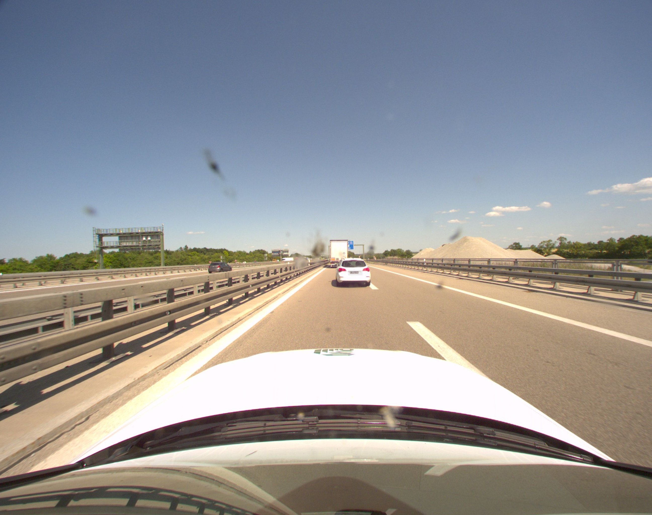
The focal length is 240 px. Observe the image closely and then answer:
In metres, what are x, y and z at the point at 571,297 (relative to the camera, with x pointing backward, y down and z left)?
(-8.42, 1.42, -8.30)

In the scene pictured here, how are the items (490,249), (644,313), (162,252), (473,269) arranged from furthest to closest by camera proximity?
(490,249) > (162,252) > (473,269) > (644,313)

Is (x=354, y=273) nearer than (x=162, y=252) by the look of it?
Yes

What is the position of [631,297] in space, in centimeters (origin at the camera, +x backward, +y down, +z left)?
(-737, 125, -909)

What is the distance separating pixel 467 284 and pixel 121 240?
7177 cm

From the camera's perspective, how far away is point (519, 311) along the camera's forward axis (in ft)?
21.7

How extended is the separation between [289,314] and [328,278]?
439 inches

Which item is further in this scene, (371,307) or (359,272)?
(359,272)

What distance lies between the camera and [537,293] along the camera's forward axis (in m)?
9.41

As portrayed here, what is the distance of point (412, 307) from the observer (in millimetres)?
7368

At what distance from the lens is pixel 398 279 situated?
16.6 metres

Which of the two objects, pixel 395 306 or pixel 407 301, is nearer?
pixel 395 306

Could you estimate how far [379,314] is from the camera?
6.38 meters

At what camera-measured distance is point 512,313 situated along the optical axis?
6311 mm

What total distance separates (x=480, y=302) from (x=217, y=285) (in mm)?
9888

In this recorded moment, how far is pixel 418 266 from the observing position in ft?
89.2

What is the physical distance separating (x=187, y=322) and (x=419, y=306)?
20.5 feet

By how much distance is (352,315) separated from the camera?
630 cm

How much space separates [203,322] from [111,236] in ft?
229

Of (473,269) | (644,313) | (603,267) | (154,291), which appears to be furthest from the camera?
(473,269)

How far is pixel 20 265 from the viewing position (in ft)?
251

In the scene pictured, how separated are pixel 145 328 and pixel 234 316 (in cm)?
250

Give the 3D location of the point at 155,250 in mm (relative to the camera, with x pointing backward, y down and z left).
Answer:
(-57100, -1362, 40888)
